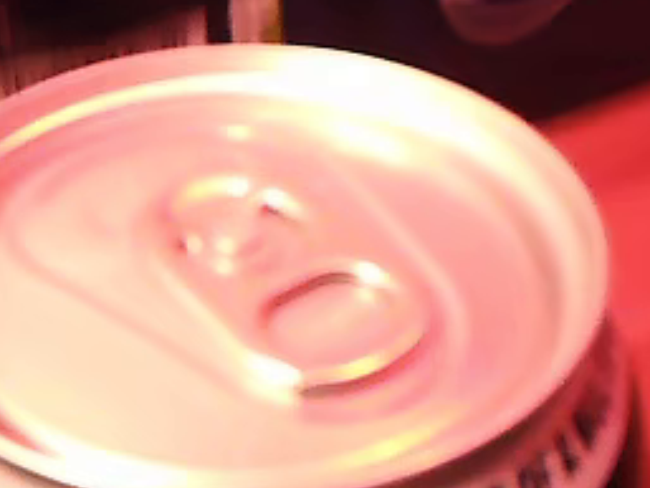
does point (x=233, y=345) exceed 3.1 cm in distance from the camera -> Yes.
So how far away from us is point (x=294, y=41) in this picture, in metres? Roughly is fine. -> ~0.30 m.
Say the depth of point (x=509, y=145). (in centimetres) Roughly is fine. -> ~9 cm.
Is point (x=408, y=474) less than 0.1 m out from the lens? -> Yes.
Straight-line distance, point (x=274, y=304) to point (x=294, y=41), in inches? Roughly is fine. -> ~9 in.
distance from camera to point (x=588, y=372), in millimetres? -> ~80 mm.
